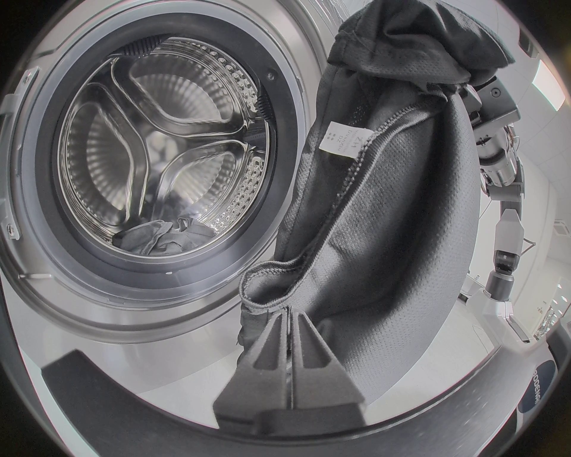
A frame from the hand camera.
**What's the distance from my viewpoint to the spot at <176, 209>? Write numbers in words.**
Thirty-nine centimetres.

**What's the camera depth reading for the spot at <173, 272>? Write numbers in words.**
Nineteen centimetres.

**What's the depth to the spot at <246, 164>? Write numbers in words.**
Forty-four centimetres.

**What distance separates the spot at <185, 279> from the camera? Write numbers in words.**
Nineteen centimetres.

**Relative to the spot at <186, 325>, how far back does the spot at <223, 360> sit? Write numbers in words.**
Fourteen centimetres.

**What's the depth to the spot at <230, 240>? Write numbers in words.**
Twenty-seven centimetres.

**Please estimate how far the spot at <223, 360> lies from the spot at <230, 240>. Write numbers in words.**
Thirty-five centimetres.

